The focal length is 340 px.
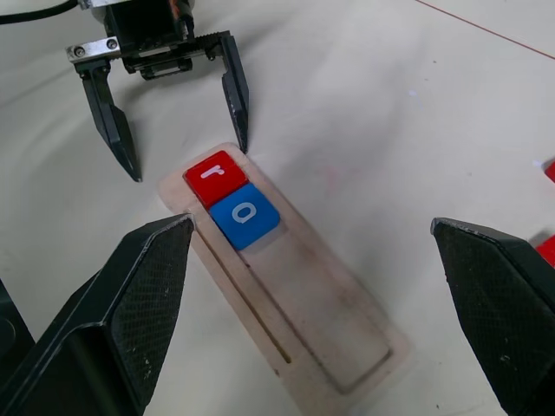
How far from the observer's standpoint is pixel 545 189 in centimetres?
21.6

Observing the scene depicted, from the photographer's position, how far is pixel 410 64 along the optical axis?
0.930 ft

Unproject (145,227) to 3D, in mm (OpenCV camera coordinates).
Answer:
(-31, 5, 83)

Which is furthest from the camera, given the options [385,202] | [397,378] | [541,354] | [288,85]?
[288,85]

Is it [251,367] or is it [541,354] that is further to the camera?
[251,367]

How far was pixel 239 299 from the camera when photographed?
0.195 metres

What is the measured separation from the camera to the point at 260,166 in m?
0.242

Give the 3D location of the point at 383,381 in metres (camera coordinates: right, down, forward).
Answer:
(0.056, 0.087, 0.170)

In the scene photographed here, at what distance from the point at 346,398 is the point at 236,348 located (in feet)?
0.201

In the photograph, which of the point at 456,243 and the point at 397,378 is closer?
the point at 456,243

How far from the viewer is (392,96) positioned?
26.7 cm

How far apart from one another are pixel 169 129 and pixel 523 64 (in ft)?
0.948

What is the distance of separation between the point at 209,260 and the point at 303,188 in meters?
0.078

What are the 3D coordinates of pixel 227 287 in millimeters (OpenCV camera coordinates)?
(-26, 46, 199)

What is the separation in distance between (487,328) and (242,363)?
5.36 inches

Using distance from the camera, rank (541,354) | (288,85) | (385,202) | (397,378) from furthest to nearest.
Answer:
1. (288,85)
2. (385,202)
3. (397,378)
4. (541,354)

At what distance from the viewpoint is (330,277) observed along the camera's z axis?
19.8cm

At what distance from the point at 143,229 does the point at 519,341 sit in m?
0.083

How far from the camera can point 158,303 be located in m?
0.075

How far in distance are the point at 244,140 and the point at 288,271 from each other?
10.1 centimetres

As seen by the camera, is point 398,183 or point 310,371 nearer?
point 310,371

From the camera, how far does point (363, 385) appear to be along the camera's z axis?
170 mm

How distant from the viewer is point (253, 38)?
1.013 ft
